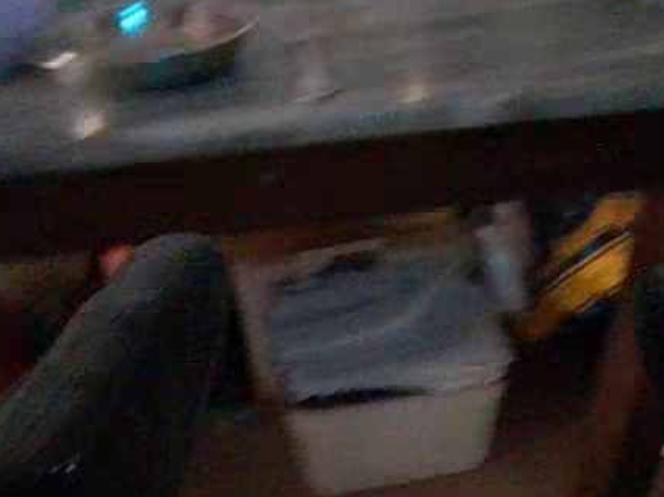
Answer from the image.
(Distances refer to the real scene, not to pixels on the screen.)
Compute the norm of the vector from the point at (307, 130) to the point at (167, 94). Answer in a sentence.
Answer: That's roughly 11.0 cm.
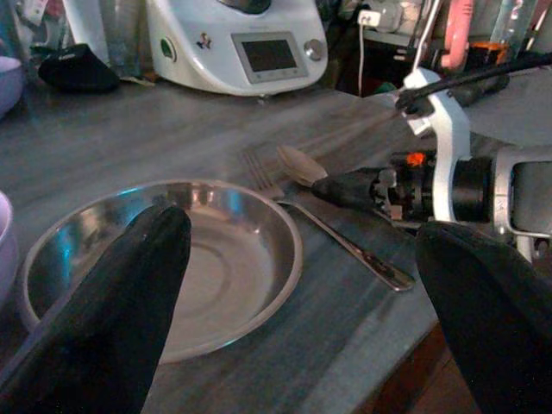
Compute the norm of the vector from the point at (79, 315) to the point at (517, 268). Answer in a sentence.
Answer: That's roughly 8.2 cm.
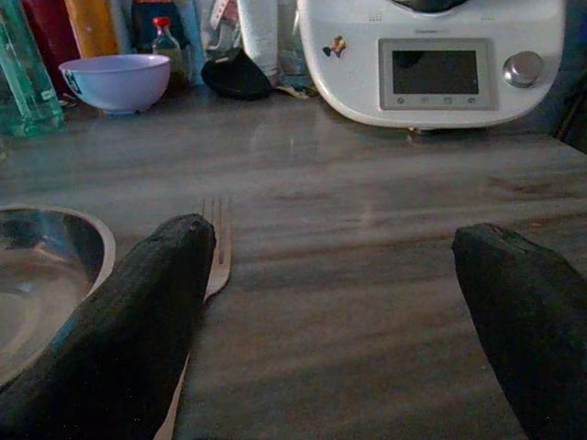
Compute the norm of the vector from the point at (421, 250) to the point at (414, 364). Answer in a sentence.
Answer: That's roughly 8.4 cm.
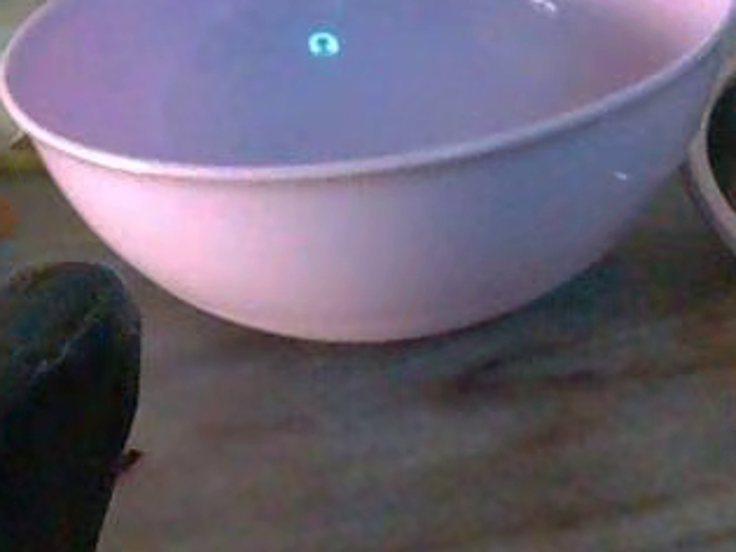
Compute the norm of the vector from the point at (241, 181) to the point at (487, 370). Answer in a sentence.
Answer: That's roughly 7.0 cm.
